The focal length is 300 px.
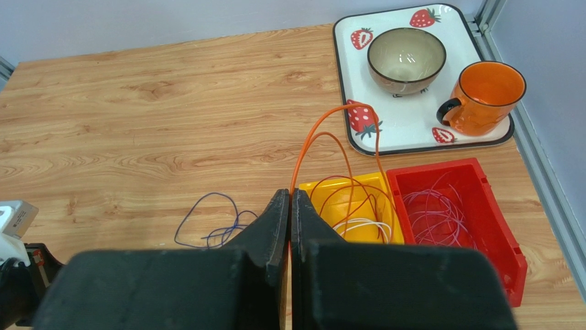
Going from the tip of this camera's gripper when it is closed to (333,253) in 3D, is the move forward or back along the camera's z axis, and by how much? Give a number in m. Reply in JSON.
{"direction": "back", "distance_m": 0.115}

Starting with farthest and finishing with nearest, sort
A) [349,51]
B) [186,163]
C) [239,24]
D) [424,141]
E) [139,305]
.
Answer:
1. [239,24]
2. [349,51]
3. [186,163]
4. [424,141]
5. [139,305]

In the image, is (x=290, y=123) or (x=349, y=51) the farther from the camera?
(x=349, y=51)

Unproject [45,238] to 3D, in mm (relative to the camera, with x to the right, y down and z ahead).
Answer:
(-432, 131, 517)

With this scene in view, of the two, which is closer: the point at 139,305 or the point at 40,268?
the point at 139,305

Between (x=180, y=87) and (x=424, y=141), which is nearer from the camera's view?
(x=424, y=141)

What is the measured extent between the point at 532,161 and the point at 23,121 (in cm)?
102.0

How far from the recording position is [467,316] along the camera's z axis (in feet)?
0.10

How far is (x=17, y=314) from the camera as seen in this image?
0.33m

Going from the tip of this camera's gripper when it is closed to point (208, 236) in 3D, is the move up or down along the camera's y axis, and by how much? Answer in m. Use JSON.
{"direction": "down", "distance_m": 0.100}

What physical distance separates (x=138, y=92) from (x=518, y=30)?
785 mm

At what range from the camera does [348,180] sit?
1.307 ft

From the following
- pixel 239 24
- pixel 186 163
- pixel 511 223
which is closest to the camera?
pixel 511 223

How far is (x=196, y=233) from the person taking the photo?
0.48 m

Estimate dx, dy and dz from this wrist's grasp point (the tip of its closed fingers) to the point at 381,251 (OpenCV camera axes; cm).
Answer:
(1.1, -0.7, -11.5)

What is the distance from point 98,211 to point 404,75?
0.61 metres

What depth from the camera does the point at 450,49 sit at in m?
0.58

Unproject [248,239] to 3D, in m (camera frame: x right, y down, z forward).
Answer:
(-0.012, 0.022, 0.086)

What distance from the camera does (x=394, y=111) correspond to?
53.1cm

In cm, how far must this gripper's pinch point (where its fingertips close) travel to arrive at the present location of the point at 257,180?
36.4

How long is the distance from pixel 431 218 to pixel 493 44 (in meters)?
0.45

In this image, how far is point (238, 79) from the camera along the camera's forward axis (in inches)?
24.78

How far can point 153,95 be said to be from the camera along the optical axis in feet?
2.12

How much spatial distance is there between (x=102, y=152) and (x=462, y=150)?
0.67m

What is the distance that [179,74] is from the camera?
0.67 meters

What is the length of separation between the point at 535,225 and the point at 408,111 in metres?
0.25

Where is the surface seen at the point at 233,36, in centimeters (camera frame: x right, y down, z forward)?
(-13.2, -30.2, 70.0)
